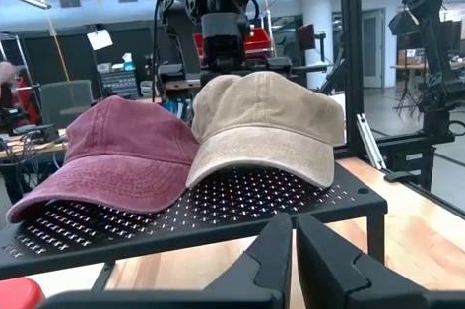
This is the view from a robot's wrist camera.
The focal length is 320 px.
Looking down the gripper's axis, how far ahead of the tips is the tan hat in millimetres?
194 mm.

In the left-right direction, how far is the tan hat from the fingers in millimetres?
Left: 9 mm.

